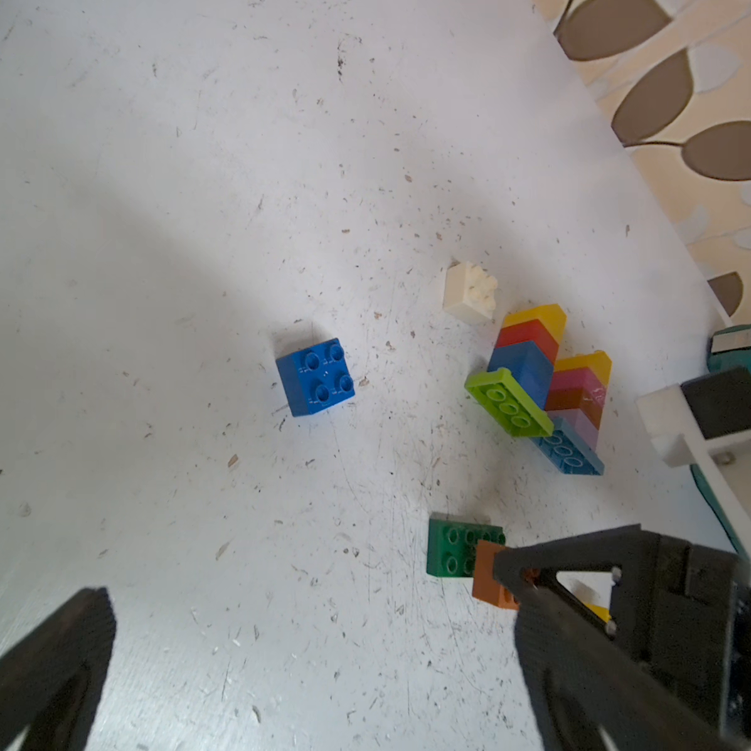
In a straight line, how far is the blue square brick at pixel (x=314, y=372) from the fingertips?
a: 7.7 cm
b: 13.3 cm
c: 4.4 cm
b

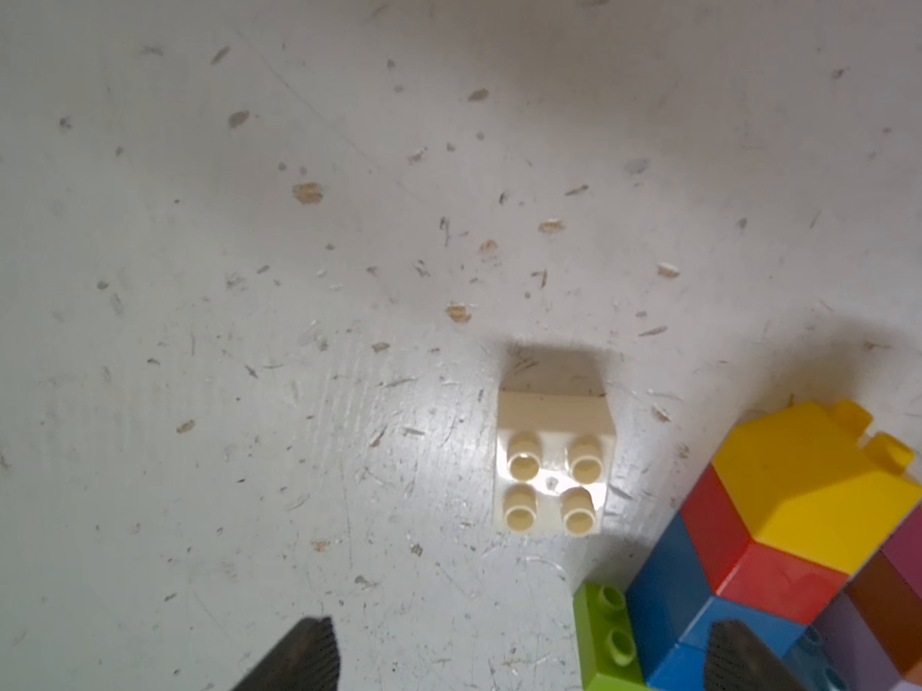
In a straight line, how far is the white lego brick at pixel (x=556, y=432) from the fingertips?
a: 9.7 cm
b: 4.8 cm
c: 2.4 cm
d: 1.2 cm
b

